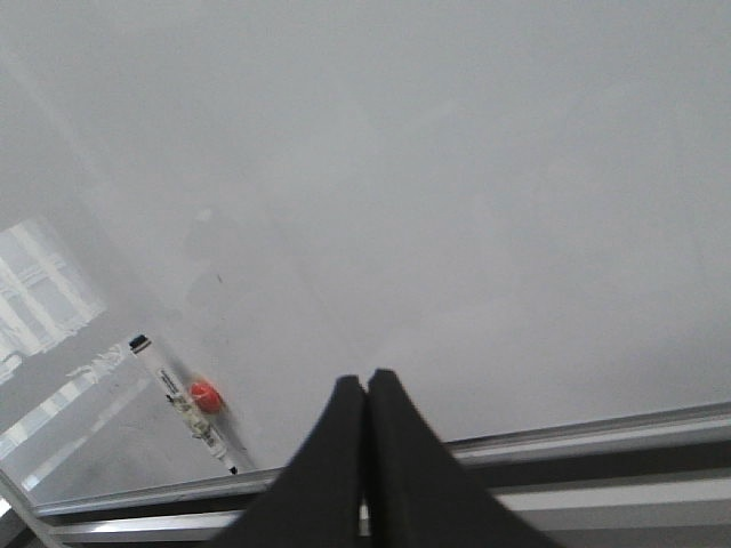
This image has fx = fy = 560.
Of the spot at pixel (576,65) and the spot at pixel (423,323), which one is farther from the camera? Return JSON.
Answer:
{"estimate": "spot at pixel (423,323)"}
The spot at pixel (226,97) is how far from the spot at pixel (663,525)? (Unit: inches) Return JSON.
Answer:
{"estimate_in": 13.3}
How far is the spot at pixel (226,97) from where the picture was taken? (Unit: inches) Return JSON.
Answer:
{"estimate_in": 12.0}
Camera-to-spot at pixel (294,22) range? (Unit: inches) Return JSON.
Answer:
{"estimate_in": 10.5}
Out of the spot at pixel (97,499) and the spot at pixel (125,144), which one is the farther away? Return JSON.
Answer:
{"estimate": "spot at pixel (97,499)"}
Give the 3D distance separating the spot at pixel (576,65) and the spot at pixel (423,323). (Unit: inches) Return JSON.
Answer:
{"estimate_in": 6.3}
